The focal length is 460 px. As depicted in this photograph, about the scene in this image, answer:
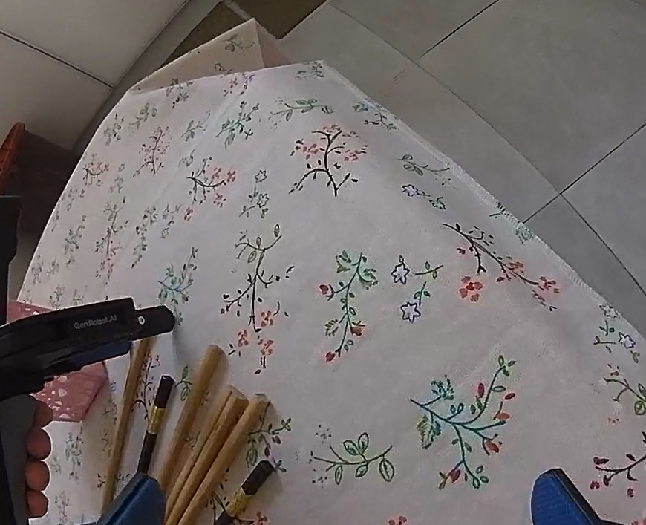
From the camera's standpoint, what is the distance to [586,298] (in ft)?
0.614

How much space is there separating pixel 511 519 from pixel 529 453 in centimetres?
2.7

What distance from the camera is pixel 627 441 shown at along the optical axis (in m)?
0.131

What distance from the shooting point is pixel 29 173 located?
858 mm

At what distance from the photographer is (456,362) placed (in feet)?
0.590

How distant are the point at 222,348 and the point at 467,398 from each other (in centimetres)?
15.0

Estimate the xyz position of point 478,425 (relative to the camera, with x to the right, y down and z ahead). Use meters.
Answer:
(0.062, 0.063, 0.166)

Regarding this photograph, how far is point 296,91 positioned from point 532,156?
0.292 m

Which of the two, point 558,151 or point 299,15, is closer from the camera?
point 558,151

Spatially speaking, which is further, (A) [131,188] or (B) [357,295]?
(A) [131,188]

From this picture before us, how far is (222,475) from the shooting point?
0.771 feet

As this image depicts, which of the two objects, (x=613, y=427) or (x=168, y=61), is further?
(x=168, y=61)

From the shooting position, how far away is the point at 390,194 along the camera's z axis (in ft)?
0.742

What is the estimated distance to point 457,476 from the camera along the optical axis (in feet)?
0.537

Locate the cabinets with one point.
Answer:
[76,1]

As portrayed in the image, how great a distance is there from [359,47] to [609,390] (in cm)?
67.0

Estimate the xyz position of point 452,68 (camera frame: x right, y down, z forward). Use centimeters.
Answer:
(16.7, -26.8, 56.4)

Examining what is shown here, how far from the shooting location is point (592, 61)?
1.474 feet
